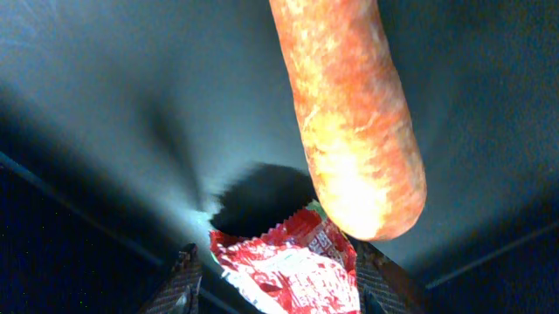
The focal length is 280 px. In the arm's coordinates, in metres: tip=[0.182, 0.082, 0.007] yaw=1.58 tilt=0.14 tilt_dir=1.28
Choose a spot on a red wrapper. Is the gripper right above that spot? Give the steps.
Red wrapper: pixel (290, 267)
Going straight down, the gripper lands at: (275, 240)
Gap right in the image ≈ 0.006 m
Gap up in the image ≈ -0.012 m
Image right, in the arm's axes = (cos(yaw), sin(yaw)) = (cos(1.58), sin(1.58)) = (-0.009, 1.000)
Image up, in the arm's axes = (-sin(yaw), cos(yaw)) = (-1.000, -0.009)
Move = gap right × image right + gap up × image up = 0.006 × (-0.009, 1.000) + (-0.012) × (-1.000, -0.009) = (0.012, 0.006) m
Target = tip + move = (0.182, 0.082) + (0.012, 0.006) = (0.194, 0.088) m
Length of the move = √(0.012² + 0.006²) = 0.013 m
Lined up (within 0.02 m)? 0.013 < 0.02, so yes
